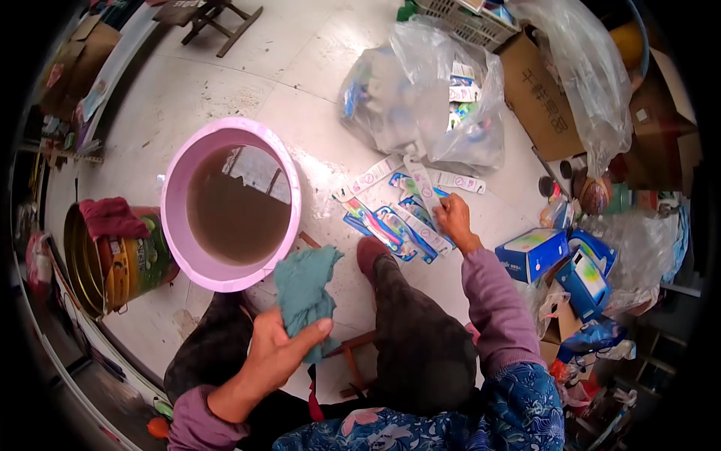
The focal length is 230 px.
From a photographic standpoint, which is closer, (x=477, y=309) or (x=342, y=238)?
(x=477, y=309)

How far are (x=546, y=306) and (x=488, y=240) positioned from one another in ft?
1.084

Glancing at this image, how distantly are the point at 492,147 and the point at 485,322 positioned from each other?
45.8cm

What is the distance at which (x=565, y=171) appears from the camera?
70.2 cm

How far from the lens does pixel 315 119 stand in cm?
63.2

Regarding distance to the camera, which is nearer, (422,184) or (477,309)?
(477,309)

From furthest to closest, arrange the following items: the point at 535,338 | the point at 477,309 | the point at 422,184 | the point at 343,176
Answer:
the point at 343,176 > the point at 422,184 > the point at 477,309 > the point at 535,338

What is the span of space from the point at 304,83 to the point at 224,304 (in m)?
0.661

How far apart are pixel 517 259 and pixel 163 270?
1.064 metres

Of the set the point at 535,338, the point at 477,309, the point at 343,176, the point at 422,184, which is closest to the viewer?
the point at 535,338

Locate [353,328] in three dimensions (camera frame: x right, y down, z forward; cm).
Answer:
(-1.1, 32.9, 64.0)

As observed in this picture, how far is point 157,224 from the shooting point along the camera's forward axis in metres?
0.484

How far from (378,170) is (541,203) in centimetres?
70.5

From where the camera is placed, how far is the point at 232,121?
44.7cm

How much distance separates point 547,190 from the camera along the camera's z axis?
72.0 cm

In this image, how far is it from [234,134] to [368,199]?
0.400 meters

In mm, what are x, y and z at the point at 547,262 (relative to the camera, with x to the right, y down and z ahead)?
(613, 140, 545)

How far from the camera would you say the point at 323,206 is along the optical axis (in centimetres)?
63.5

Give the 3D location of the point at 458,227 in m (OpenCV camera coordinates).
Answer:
(0.206, 0.018, 0.440)

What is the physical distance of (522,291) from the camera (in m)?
0.628

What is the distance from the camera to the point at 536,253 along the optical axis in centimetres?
54.3

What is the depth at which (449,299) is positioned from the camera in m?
0.685
